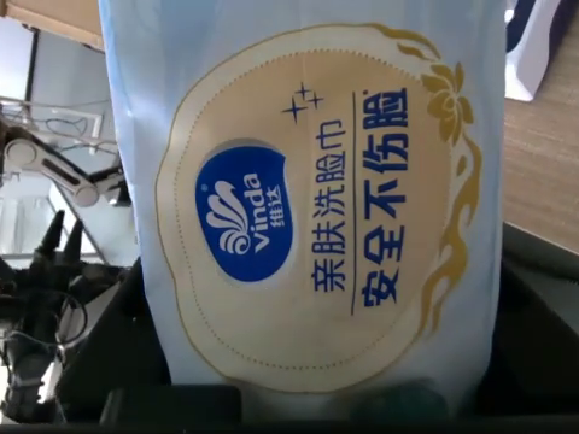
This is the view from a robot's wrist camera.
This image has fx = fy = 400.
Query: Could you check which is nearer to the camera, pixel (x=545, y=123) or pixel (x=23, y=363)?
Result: Pixel (x=545, y=123)
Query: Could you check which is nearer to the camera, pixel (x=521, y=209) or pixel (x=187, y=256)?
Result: Pixel (x=187, y=256)
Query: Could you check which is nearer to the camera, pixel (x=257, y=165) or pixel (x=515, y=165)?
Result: Pixel (x=257, y=165)
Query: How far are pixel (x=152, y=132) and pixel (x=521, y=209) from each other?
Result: Around 321 millimeters
